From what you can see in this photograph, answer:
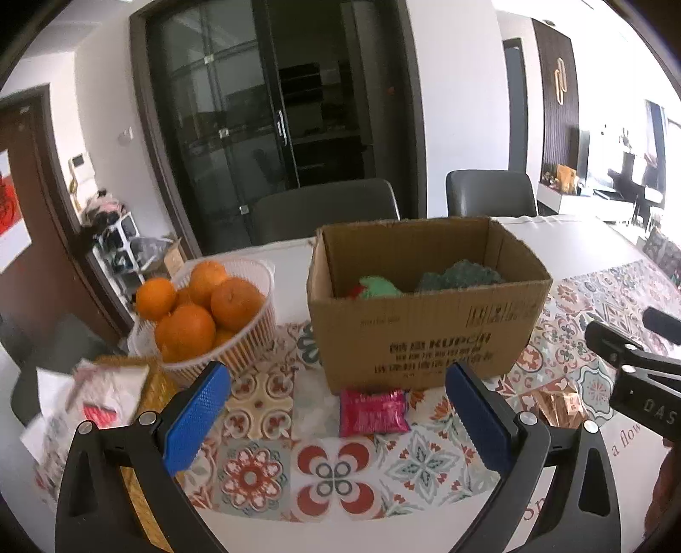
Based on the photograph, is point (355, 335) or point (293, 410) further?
point (293, 410)

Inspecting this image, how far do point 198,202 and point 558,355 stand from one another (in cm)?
181.1

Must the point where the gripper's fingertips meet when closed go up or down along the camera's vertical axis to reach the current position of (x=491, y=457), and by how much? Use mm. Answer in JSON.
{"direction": "down", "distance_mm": 19}

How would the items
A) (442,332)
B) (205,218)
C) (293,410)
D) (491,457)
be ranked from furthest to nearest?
(205,218), (293,410), (442,332), (491,457)

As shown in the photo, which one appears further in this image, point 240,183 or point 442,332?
point 240,183

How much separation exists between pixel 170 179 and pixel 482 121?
188.4 centimetres

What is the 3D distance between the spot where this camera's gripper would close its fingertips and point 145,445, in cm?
9.8

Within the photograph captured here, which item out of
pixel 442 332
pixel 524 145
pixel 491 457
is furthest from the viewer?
pixel 524 145

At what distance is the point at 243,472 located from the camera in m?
0.228

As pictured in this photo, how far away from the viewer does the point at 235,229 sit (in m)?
1.591

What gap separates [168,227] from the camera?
1.404m

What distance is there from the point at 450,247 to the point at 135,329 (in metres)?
0.498

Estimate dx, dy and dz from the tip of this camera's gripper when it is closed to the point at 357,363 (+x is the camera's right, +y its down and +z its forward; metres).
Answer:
(0.020, 0.038, 0.121)

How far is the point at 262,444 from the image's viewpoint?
0.843ft

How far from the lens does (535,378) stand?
25.8cm

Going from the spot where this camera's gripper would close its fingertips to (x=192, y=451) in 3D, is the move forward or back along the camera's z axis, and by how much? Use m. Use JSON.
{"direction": "back", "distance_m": 0.063}

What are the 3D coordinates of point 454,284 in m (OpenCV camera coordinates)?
(0.131, -0.005, 0.274)

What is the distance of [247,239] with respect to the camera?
163.9cm

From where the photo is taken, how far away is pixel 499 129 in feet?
3.683

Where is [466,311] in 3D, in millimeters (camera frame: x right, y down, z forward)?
(109, 18, 202)

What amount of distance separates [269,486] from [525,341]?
1.041 ft

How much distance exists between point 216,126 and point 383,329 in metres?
1.543

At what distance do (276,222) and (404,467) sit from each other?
598 millimetres

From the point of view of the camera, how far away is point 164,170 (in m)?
1.203

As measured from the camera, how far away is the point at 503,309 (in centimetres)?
19.9

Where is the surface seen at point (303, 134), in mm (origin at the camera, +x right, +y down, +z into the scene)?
(-429, -1974, 2893)

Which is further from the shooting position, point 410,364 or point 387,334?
point 410,364
